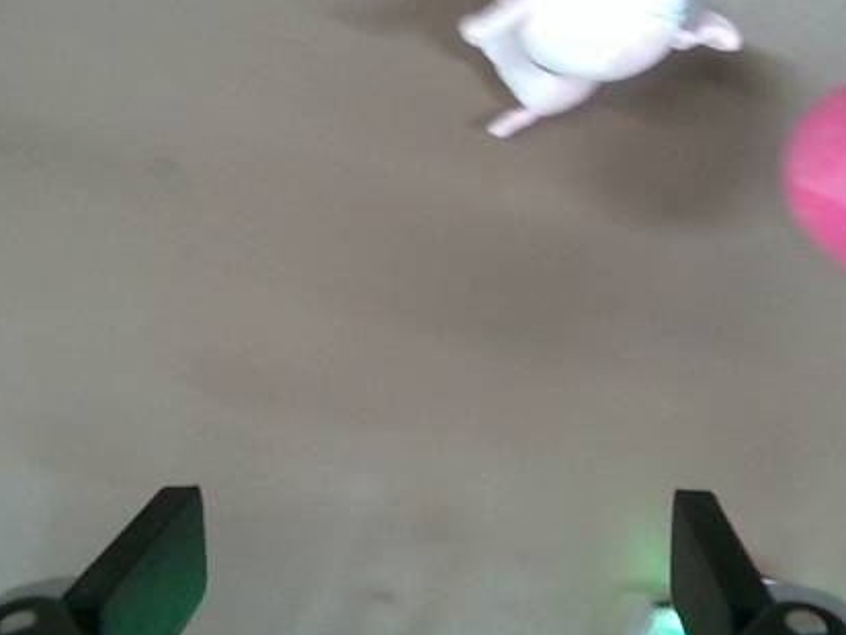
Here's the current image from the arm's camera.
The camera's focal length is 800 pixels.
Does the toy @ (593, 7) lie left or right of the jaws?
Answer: right
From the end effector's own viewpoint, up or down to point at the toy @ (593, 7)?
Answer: up
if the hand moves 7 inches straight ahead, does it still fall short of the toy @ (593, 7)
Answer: yes
